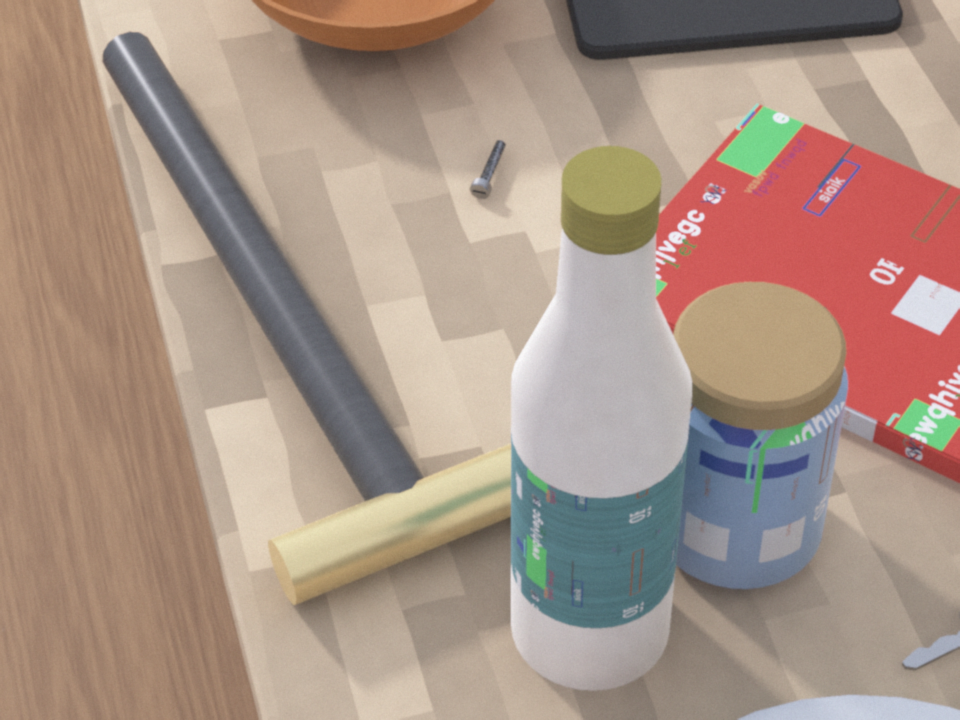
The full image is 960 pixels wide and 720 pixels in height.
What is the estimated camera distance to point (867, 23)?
104.5 centimetres

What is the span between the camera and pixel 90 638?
1.672 metres

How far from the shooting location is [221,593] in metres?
1.699

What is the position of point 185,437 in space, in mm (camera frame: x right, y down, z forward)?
(-245, 64, 1805)

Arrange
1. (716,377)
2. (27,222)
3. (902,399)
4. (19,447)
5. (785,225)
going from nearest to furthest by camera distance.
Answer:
(716,377) → (902,399) → (785,225) → (19,447) → (27,222)

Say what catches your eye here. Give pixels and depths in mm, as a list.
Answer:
- hammer [312,362]: 881 mm
- jar [758,432]: 764 mm

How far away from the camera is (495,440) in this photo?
88.4cm

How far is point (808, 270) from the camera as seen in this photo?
92.9 centimetres

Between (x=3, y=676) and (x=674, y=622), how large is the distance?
3.097 feet

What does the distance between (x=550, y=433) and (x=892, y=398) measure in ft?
0.750

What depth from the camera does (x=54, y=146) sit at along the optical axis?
2044mm

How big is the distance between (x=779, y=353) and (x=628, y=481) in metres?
0.089

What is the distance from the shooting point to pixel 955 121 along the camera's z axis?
1010 millimetres

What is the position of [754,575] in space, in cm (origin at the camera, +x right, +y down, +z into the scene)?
(10.4, 8.1, 82.0)

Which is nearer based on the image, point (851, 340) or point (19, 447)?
point (851, 340)

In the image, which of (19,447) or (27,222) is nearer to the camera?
(19,447)

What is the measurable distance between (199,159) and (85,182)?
3.545 ft

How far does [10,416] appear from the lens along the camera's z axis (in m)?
1.822
